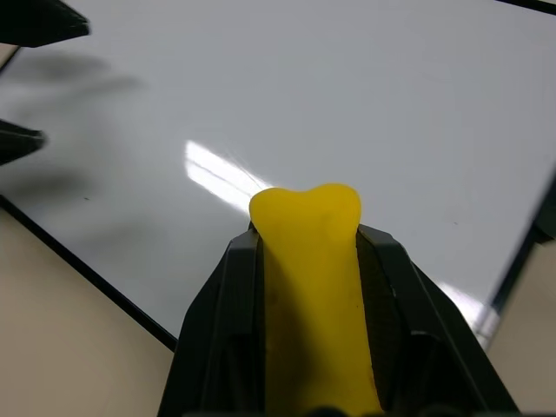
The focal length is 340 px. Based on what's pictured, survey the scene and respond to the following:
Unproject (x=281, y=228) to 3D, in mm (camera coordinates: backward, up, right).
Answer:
(-97, -6, 2)

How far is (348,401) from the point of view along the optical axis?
7.9 cm

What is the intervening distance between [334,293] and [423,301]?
0.087 ft

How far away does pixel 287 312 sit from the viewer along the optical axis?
0.290 ft

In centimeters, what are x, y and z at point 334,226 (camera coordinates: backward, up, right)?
(-9.6, -0.5, 1.7)

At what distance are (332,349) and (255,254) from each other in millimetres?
31

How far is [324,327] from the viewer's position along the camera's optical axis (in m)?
0.09

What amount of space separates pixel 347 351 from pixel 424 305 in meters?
0.03

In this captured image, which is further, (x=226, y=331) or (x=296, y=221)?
(x=296, y=221)

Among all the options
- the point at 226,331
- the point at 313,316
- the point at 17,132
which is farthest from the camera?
the point at 17,132

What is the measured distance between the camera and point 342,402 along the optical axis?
79 mm

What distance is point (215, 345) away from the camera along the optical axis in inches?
2.42

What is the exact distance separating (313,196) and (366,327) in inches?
1.53

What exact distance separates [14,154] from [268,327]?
0.408 ft

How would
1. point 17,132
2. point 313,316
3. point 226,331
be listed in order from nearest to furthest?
point 226,331
point 313,316
point 17,132

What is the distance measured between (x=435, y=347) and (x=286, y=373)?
3.7 centimetres

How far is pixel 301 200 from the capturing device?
10.1cm

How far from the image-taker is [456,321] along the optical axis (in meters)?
0.06

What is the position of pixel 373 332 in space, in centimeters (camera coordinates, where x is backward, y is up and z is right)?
(-7.8, -2.8, 2.3)

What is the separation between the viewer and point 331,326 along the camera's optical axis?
86mm

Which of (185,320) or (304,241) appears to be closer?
(185,320)

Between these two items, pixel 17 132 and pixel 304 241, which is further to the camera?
pixel 17 132

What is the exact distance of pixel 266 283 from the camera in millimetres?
91
